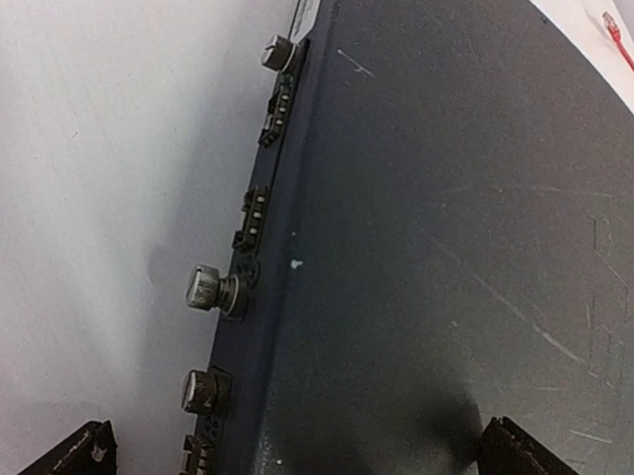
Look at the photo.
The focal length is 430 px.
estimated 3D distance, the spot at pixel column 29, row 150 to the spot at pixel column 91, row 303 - 45 millimeters.
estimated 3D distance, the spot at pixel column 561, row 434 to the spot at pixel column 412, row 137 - 107 millimeters.
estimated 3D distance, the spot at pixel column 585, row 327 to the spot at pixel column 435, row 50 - 104 millimeters.
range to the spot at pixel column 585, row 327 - 128 millimeters.
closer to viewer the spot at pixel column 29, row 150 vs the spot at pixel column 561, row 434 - The spot at pixel column 29, row 150.
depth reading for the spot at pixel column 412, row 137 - 99 millimeters.
